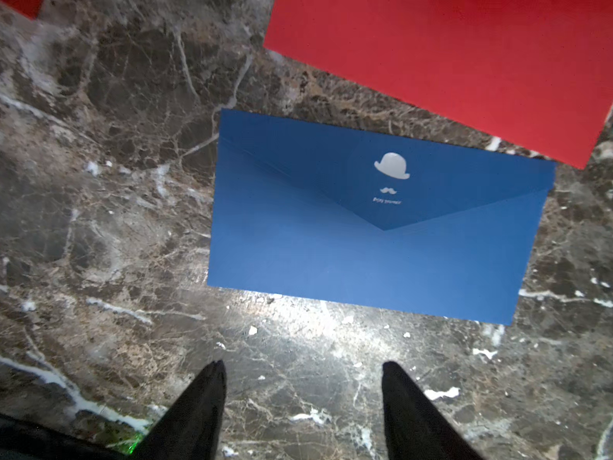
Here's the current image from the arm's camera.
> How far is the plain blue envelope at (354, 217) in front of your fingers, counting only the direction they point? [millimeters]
Approx. 97 mm
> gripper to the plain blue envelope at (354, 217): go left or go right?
Right
